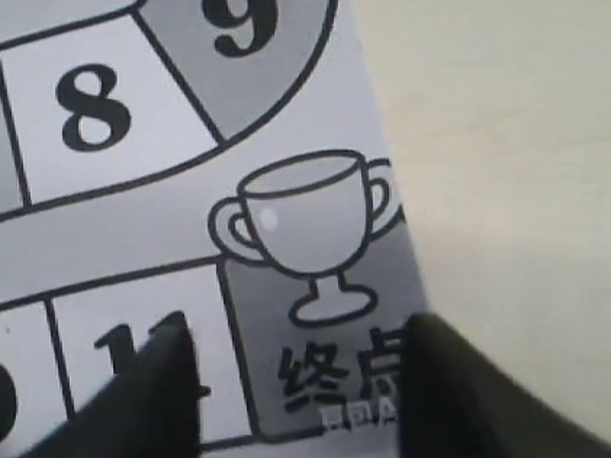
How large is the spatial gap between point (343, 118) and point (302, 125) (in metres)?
0.010

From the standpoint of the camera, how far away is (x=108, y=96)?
0.187 meters

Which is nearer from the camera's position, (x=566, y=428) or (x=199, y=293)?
(x=566, y=428)

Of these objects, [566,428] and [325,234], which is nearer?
[566,428]

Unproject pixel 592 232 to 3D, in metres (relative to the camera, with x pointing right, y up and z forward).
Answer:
(0.068, -0.001, 0.174)

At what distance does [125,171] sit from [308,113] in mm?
50

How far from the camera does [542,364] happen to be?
17.4 centimetres

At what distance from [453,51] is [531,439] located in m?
0.121

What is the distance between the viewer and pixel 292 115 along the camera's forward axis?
0.597ft

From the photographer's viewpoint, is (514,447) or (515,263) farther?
(515,263)

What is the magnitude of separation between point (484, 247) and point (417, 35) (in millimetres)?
55

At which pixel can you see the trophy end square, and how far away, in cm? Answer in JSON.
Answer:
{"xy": [317, 293], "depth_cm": 17.9}

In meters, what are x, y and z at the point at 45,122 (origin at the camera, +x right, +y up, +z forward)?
(-0.069, 0.029, 0.188)

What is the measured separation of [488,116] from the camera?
17.8cm

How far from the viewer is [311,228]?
18.0 cm

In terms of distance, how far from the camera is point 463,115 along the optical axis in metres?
0.178

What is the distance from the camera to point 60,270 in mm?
186

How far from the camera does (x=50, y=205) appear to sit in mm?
187
